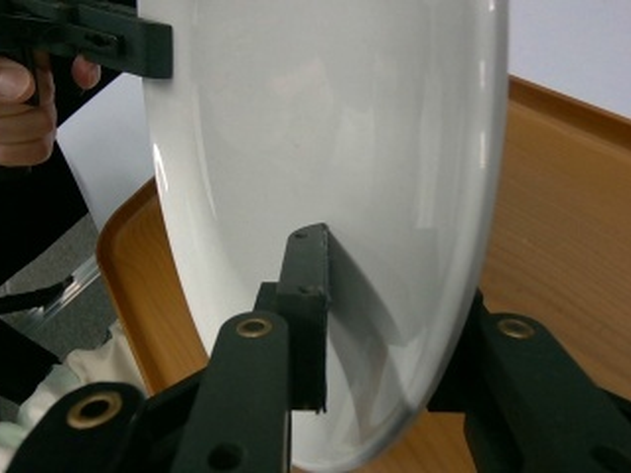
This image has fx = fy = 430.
Taking depth into account, what's the distance between the plate near column 322, row 148 and the spot at pixel column 312, row 73?
=> 0.019 m
Taking depth into account, what's the distance between the spot at pixel column 135, row 265 and the spot at pixel column 359, row 290?
=> 0.258 m
Taking depth into account, what's the distance between the spot at pixel column 543, row 176 and the spot at pixel column 610, row 103?
=> 0.059 m
Taking depth into account, what's the distance between the spot at pixel column 245, row 24 and the spot at pixel column 332, row 77?
=> 0.070 m
Which one is closer to the lens, the spot at pixel column 610, row 103 or the spot at pixel column 359, row 290, in this image?
=> the spot at pixel column 359, row 290
Quick one: depth of the spot at pixel column 332, row 77?
=> 0.098 m
